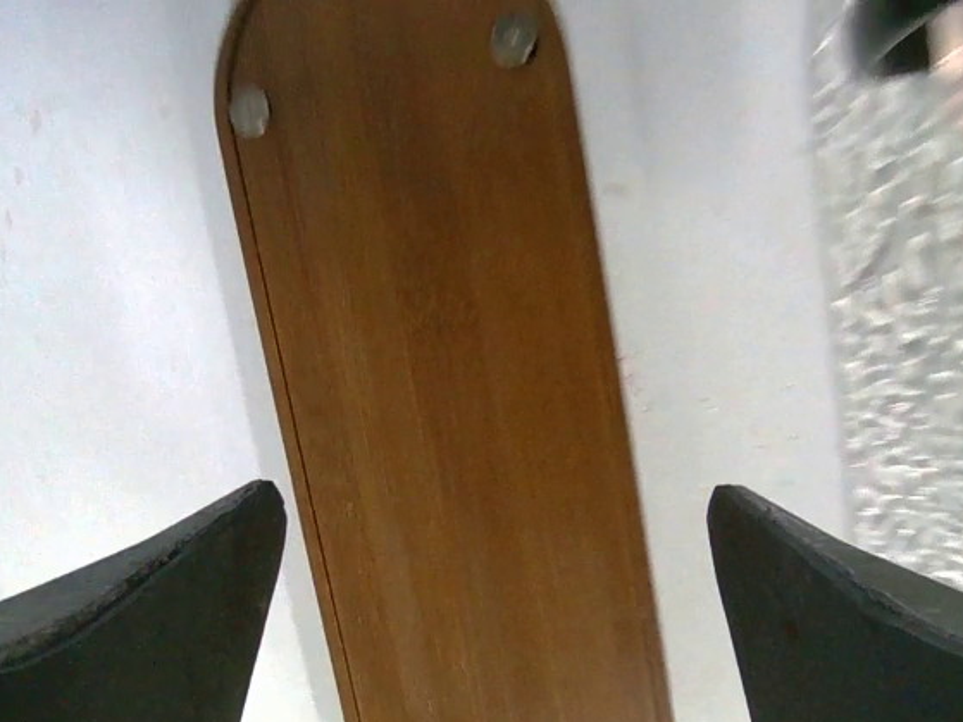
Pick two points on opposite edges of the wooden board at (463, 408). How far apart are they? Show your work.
Real size ~ 9.9 cm
Edge pixels: (284, 438), (617, 383)
Apparent size = sqrt((617 - 284)**2 + (438 - 383)**2) = 338 px
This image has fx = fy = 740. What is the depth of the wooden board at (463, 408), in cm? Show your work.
Depth = focal length * real size / apparent size = 740 * 9.9 / 338 = 21.7 cm
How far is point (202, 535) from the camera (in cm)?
11.3
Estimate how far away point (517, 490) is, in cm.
21.4
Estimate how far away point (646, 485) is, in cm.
23.2
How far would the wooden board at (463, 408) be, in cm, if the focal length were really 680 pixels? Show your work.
Depth = focal length * real size / apparent size = 680 * 9.9 / 338 = 19.9 cm
